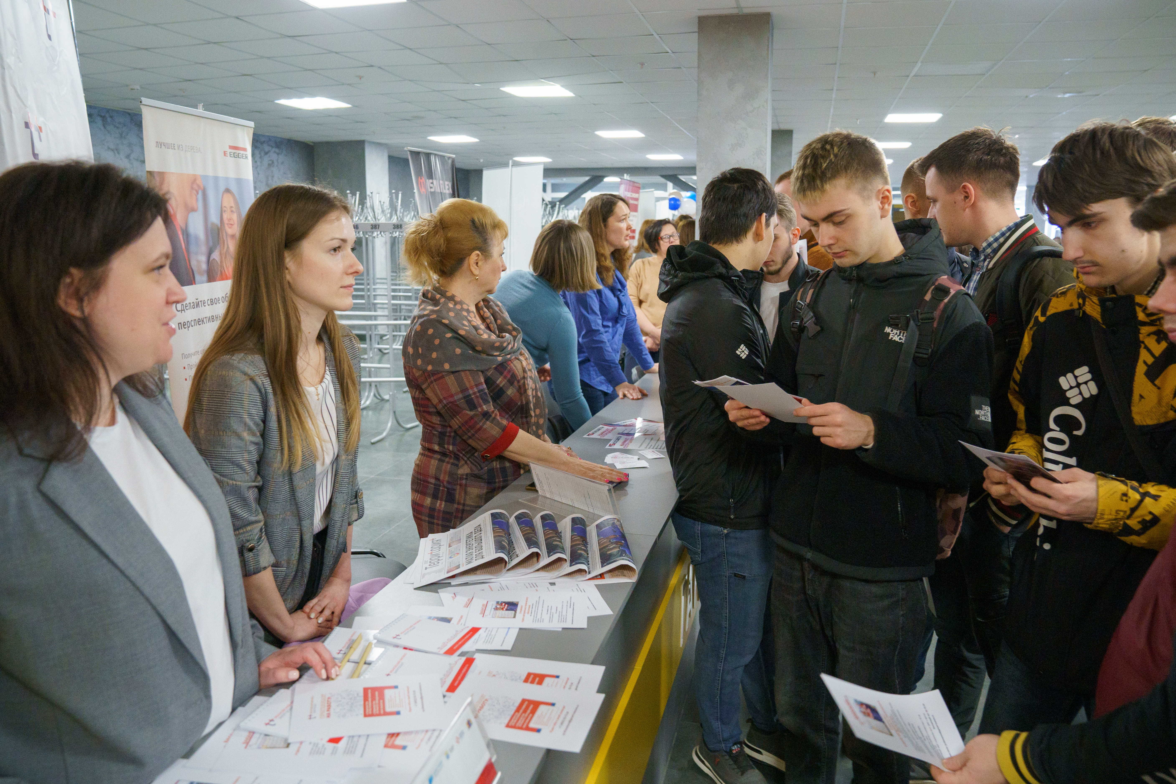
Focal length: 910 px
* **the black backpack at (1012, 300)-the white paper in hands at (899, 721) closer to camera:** The white paper in hands
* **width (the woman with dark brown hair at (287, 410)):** 0.34 meters
